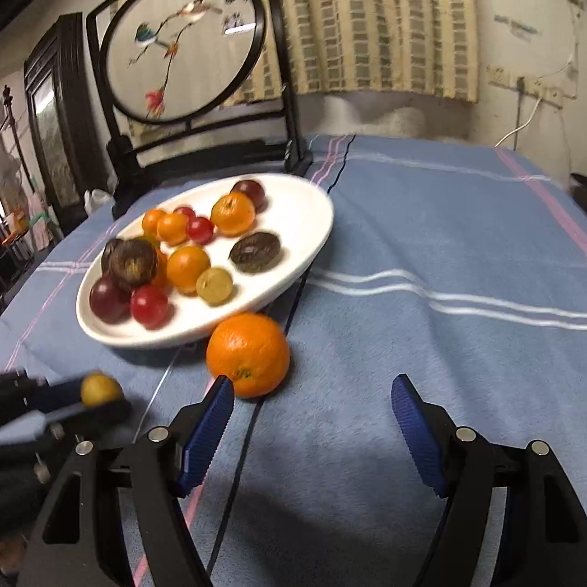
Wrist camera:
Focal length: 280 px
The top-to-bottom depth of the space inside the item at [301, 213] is 3.2 centimetres.
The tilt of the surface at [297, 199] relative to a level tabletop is 43°.
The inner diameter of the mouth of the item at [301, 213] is 24.4 centimetres.
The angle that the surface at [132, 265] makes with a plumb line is 40°.
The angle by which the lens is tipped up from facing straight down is 47°.
